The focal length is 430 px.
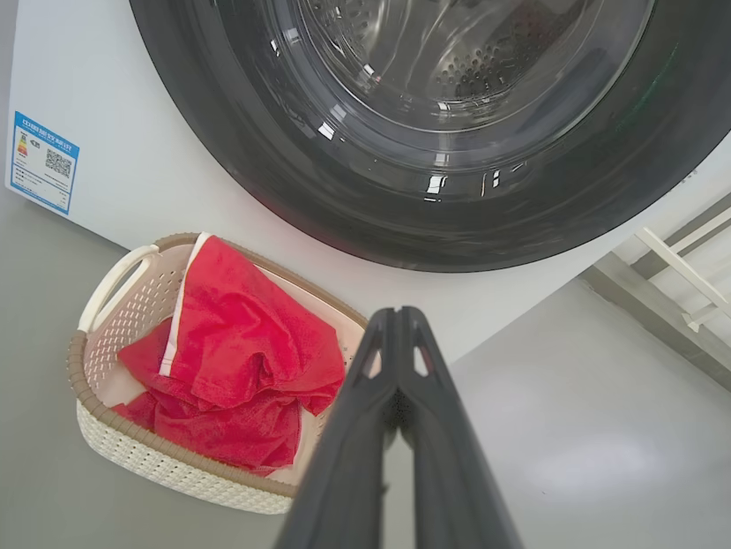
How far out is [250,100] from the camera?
41.9cm

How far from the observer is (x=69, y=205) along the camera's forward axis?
52.0 centimetres

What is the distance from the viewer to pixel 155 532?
0.412 m

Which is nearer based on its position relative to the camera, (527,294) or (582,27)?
(582,27)

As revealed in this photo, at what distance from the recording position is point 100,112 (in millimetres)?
438

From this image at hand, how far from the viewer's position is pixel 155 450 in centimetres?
36.8

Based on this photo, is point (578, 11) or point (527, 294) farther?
point (527, 294)

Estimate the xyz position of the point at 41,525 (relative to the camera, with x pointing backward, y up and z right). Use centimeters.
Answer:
(-36.6, -21.4, -27.6)

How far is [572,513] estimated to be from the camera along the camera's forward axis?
80.4 centimetres

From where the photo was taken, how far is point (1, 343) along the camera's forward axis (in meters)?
0.424

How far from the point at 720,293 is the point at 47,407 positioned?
1997 mm

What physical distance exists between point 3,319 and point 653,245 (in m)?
1.715

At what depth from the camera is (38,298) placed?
46.6 centimetres

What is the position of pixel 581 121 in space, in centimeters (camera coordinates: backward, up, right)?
(-38.2, 14.3, 20.1)

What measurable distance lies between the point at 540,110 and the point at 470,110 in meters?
0.067

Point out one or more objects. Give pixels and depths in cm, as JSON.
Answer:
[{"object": "white railing", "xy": [724, 309], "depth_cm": 153.6}]

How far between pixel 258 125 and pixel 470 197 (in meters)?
0.225
